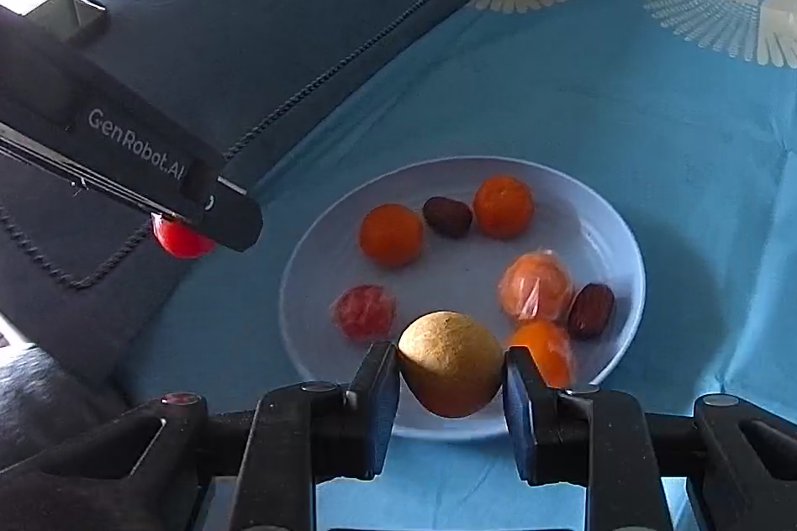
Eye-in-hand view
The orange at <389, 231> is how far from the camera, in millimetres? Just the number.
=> 369
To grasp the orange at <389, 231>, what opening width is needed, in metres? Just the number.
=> 0.039
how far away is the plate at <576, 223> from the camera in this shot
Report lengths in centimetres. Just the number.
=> 37.2
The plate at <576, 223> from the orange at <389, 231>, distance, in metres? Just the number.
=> 0.111
